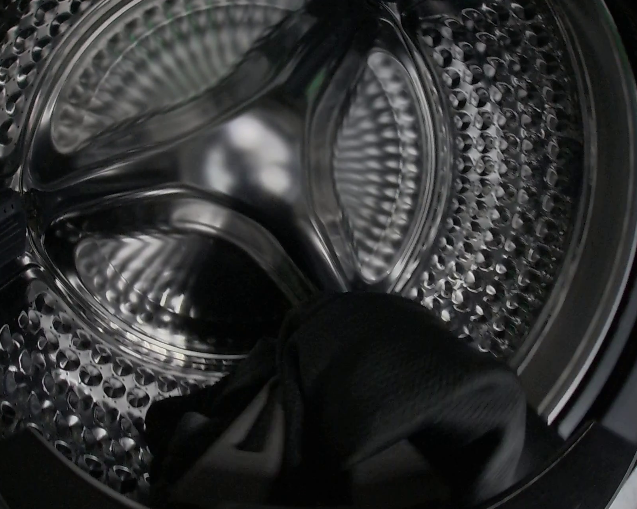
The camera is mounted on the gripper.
Question: Can you see whether the point at x=280, y=161 or the point at x=378, y=206 is farther from the camera?
[A] the point at x=280, y=161 [B] the point at x=378, y=206
Answer: B

Question: Is it the point at x=373, y=260 or the point at x=283, y=82 that's farther from the camera?
[A] the point at x=373, y=260 [B] the point at x=283, y=82
Answer: A

Question: So how far away from us is the point at x=266, y=85 in this picture?
[A] 134 mm [B] 64 mm
Answer: A

